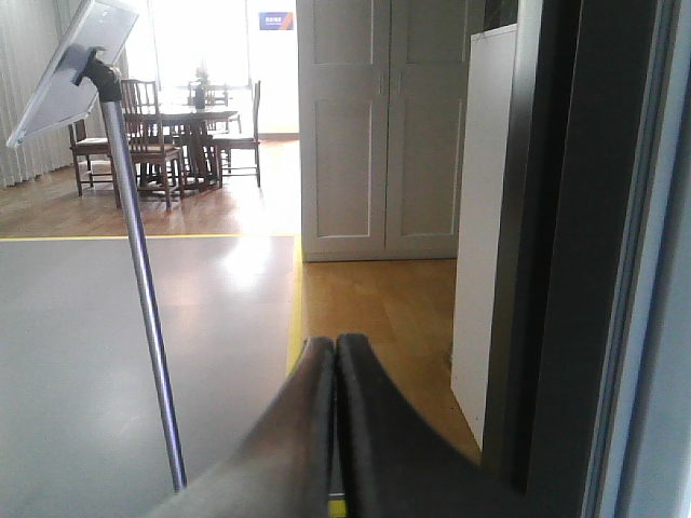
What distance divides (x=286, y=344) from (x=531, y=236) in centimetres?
184.1

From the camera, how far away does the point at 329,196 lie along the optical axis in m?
2.868

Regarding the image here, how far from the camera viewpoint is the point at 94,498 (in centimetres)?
138.6

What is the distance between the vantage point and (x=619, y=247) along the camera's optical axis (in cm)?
31.8

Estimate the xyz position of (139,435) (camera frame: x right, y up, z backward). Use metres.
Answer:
(-0.581, -0.607, -1.619)

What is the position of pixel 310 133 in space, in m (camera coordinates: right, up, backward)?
(-0.109, 0.533, -2.748)

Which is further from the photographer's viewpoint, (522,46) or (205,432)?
(205,432)

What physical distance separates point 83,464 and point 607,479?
1.533m

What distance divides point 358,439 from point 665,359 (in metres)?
0.321

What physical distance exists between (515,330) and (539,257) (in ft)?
0.175

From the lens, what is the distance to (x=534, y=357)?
13.88 inches

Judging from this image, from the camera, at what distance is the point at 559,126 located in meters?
0.319

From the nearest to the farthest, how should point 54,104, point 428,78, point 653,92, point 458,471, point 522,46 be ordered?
point 458,471 < point 653,92 < point 522,46 < point 54,104 < point 428,78

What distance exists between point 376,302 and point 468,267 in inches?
35.10

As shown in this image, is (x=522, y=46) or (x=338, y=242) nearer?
(x=522, y=46)

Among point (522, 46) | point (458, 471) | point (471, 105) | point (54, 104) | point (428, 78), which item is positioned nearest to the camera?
point (458, 471)

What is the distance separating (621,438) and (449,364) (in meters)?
1.620

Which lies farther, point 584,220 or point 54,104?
point 54,104

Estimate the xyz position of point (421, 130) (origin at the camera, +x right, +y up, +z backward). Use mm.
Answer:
(468, 549, -2746)

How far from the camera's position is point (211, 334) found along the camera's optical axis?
7.273 feet

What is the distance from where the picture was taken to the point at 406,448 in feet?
0.242

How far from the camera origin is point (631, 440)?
347mm

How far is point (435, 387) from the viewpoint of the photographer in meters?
1.789
